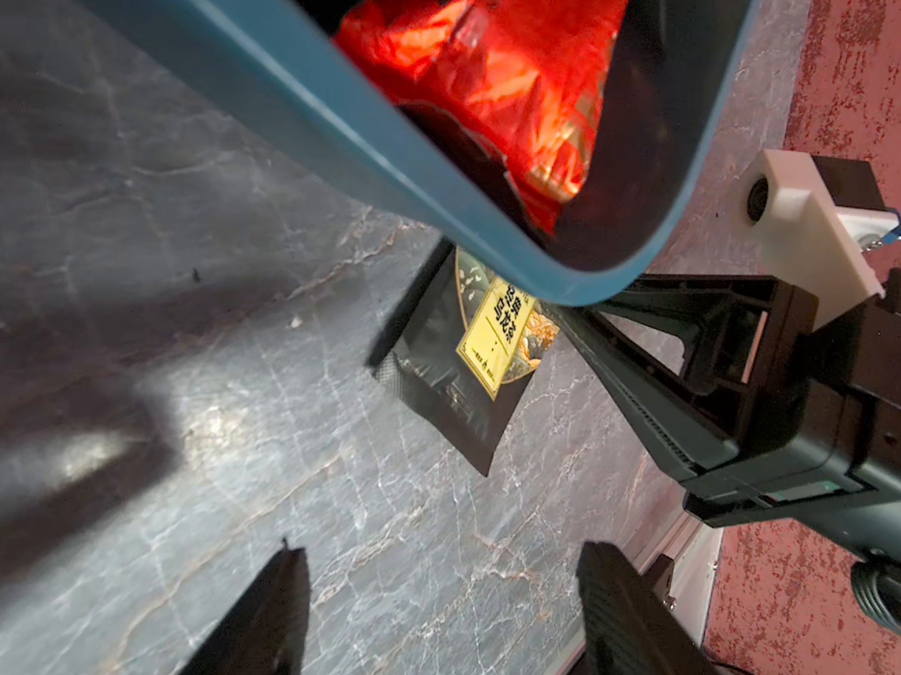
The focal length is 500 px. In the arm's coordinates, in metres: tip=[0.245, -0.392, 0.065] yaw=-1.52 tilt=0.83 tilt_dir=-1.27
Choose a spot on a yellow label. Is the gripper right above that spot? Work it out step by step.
Yellow label: at (487, 345)
Going straight down, the gripper lands at: (299, 455)
Offset right in the image ≈ 0.069 m
Offset up in the image ≈ 0.011 m
Image right, in the arm's axes = (cos(yaw), sin(yaw)) = (cos(-1.52), sin(-1.52)) = (0.051, -0.999)
Image up, in the arm's axes = (-sin(yaw), cos(yaw)) = (0.999, 0.051)
Move = offset right × image right + offset up × image up = 0.069 × (0.051, -0.999) + 0.011 × (0.999, 0.051) = (0.015, -0.068) m
New position = tip + move = (0.245, -0.392) + (0.015, -0.068) = (0.260, -0.460) m
Length of the move = √(0.015² + (-0.068)²) = 0.070 m
Lined up (within 0.02 m)? 0.070 ≥ 0.02, so no
